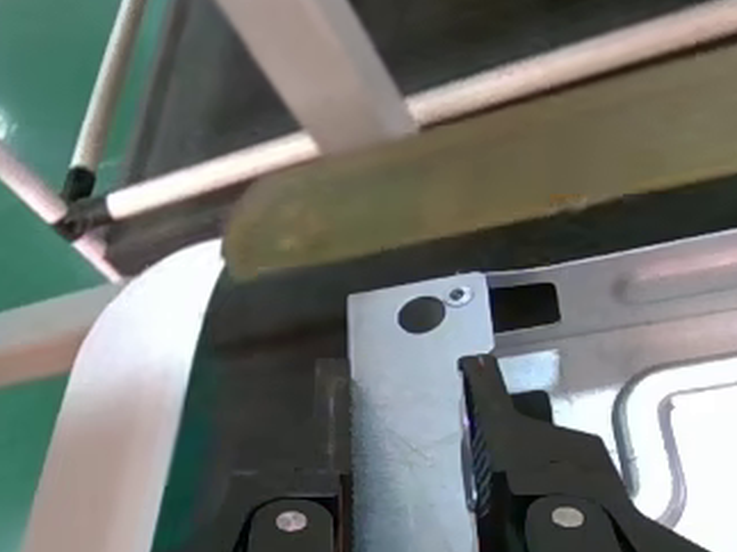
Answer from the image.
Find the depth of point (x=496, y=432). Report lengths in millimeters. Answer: 140
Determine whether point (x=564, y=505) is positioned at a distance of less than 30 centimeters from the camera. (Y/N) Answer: Y
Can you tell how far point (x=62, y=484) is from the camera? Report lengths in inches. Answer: 13.5
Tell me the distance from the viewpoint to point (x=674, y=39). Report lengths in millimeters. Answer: 835
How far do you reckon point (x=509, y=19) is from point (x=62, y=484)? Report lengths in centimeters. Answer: 77.4
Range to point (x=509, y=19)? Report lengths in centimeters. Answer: 100.3
